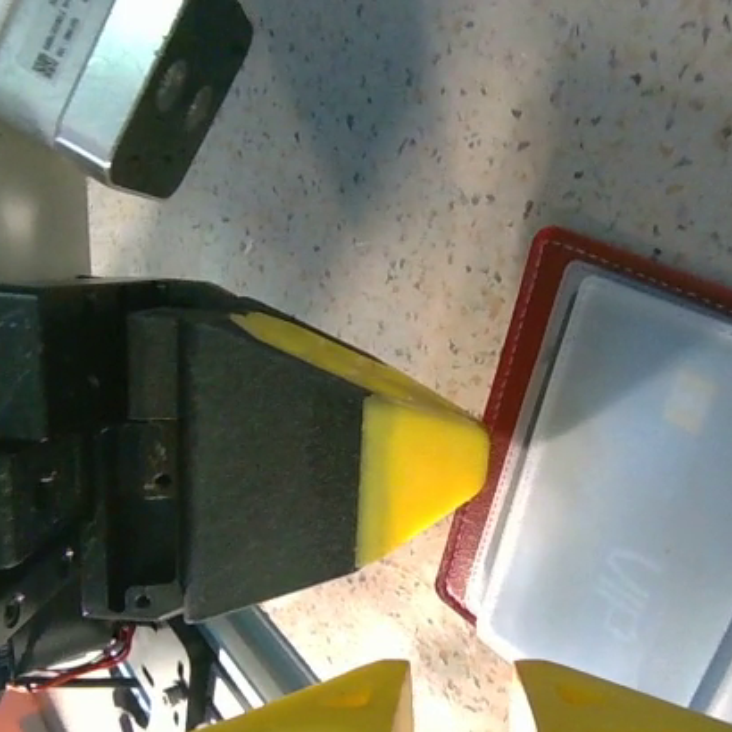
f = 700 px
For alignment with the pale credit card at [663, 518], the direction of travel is right.
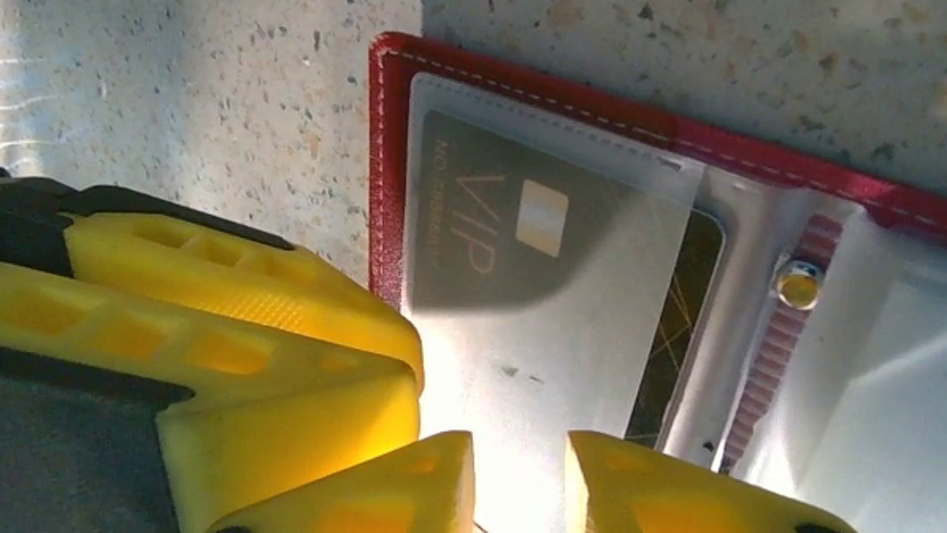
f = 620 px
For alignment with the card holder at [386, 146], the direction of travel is left.
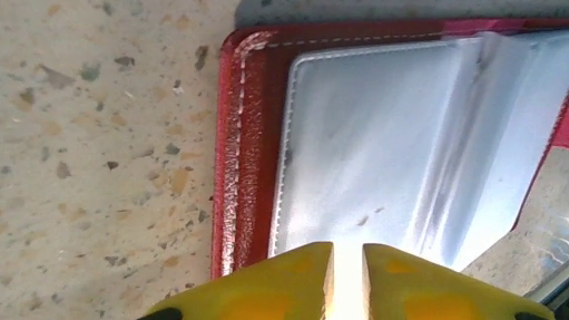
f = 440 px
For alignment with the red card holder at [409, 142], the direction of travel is right.
